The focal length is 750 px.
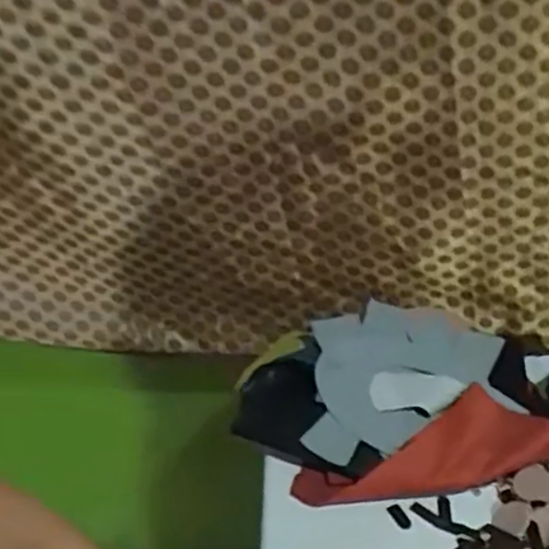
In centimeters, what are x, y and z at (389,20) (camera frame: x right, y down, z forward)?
(10.1, -21.8, 66.6)

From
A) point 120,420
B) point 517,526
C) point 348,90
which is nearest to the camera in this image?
point 517,526

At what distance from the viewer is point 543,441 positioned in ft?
2.201

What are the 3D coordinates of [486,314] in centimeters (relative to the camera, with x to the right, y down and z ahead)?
(25.8, 4.9, 89.1)

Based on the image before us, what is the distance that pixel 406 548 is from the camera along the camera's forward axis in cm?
65.8

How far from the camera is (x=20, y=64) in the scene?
2.360 ft

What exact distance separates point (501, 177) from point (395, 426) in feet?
0.906

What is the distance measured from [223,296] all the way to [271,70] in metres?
0.312

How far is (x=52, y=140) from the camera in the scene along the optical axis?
77.6cm

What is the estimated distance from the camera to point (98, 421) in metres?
1.161

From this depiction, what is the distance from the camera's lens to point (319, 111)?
2.419 feet

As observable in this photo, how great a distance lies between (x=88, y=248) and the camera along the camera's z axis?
2.946ft

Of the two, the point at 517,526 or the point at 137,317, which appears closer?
the point at 517,526

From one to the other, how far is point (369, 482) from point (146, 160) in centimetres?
38.9

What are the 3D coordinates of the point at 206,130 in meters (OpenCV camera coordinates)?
(-0.065, -0.139, 0.762)

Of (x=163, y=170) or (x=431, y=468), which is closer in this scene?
(x=431, y=468)

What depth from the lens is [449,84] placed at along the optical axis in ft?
2.296

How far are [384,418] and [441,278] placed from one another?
20.5 cm

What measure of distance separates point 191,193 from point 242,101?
12.7 centimetres

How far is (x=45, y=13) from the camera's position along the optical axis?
683mm

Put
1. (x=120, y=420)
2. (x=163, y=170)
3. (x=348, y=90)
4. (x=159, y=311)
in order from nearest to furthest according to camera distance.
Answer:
(x=348, y=90) < (x=163, y=170) < (x=159, y=311) < (x=120, y=420)

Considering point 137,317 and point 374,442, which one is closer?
point 374,442

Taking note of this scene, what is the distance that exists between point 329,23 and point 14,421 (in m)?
0.795
